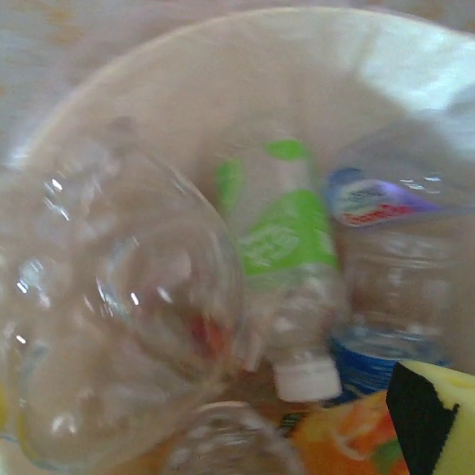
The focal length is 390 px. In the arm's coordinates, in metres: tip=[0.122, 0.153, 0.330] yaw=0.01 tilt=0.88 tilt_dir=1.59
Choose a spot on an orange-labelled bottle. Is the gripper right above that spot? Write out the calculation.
Orange-labelled bottle: at (339, 446)
Spot straight below the gripper: (200, 396)
Gap right in the image ~ 0.066 m
Gap up in the image ~ -0.021 m
Image right, in the arm's axes = (cos(yaw), sin(yaw)) = (cos(0.01), sin(0.01)) = (1.000, 0.010)
Image up, in the arm's axes = (-sin(yaw), cos(yaw)) = (-0.010, 1.000)
Move = gap right * image right + gap up * image up = 0.066 * (1.000, 0.010) + (-0.021) * (-0.010, 1.000) = (0.066, -0.020) m
Goal = tip + move = (0.122, 0.153) + (0.066, -0.020) = (0.188, 0.133) m
Distance to move = sqrt(0.066**2 + (-0.020)**2) = 0.069 m
Lined up (within 0.02 m)? 0.069 >= 0.02, so no
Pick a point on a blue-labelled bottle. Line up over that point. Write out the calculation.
Blue-labelled bottle: at (384, 298)
Spot straight below the gripper: (200, 396)
Gap right in the image ~ 0.112 m
Gap up in the image ~ 0.057 m
Image right, in the arm's axes = (cos(yaw), sin(yaw)) = (cos(0.01), sin(0.01)) = (1.000, 0.010)
Image up, in the arm's axes = (-sin(yaw), cos(yaw)) = (-0.010, 1.000)
Move = gap right * image right + gap up * image up = 0.112 * (1.000, 0.010) + 0.057 * (-0.010, 1.000) = (0.111, 0.058) m
Goal = tip + move = (0.122, 0.153) + (0.111, 0.058) = (0.233, 0.211) m
Distance to move = sqrt(0.111**2 + 0.058**2) = 0.125 m
Lined up already (within 0.02 m)? 0.125 >= 0.02, so no
